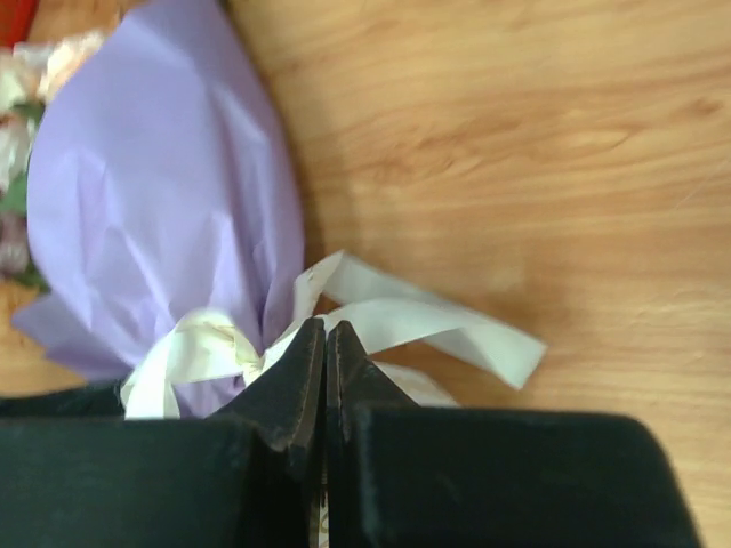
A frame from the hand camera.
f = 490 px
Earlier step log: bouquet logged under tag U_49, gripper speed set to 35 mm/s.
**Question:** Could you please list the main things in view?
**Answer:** Wrapped bouquet, ribbon, wooden surface, gripper

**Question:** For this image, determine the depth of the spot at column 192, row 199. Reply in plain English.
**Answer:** The depth is 9.4 inches.

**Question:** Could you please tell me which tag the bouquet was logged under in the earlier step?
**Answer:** Tag U_49

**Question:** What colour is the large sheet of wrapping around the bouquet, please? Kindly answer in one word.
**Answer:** Purple

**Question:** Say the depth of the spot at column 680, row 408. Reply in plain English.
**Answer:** Approximately 8.9 inches.

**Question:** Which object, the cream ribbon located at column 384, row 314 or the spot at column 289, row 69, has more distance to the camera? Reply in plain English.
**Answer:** The spot at column 289, row 69 is farther.

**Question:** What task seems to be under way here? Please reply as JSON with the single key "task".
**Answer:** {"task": "handling a wrapped bouquet tied with a ribbon"}

